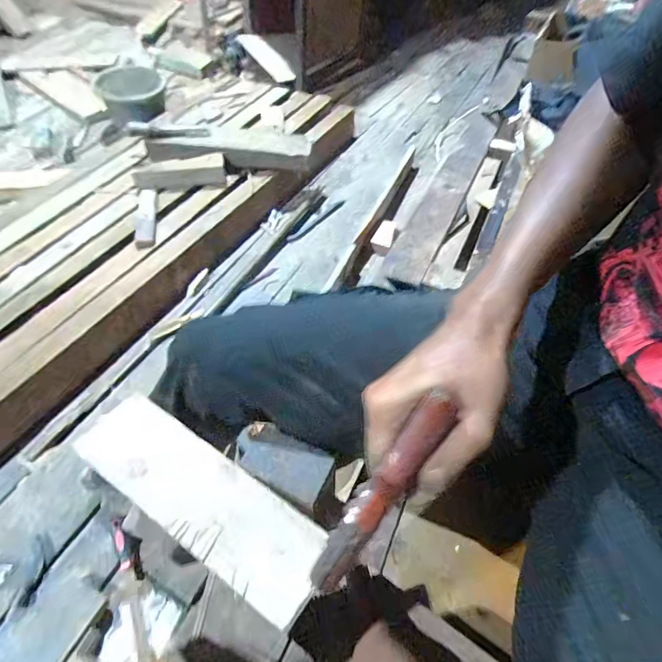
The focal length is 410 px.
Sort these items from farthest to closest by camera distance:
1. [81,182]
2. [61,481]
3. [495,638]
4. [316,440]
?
1. [81,182]
2. [61,481]
3. [316,440]
4. [495,638]

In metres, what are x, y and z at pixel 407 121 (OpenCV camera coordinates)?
(0.360, -0.975, 1.925)

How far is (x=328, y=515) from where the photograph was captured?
16.06 inches

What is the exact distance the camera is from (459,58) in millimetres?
2370

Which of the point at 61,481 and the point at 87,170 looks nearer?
the point at 61,481

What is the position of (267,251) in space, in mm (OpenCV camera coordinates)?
(-212, -265, 1392)

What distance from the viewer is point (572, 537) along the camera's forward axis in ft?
1.044

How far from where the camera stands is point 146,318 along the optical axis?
120.9 centimetres

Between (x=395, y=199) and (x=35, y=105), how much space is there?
1847 millimetres

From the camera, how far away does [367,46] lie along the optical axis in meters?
2.240

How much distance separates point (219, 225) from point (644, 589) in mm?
1299

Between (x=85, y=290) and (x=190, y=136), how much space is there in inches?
26.43

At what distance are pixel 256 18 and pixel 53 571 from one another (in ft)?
8.480

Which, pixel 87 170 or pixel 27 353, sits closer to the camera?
pixel 27 353

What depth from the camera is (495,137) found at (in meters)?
1.006

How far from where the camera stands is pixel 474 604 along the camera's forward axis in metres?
0.371

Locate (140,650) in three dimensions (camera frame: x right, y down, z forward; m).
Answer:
(-0.337, 0.567, 0.737)

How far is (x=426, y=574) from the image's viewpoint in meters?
0.391

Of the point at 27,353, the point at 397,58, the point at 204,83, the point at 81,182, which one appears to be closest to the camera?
the point at 27,353

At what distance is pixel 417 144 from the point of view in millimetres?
1794

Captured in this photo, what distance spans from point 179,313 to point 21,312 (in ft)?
1.283

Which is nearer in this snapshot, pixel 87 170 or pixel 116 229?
pixel 116 229

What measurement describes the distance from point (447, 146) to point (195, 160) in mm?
1056
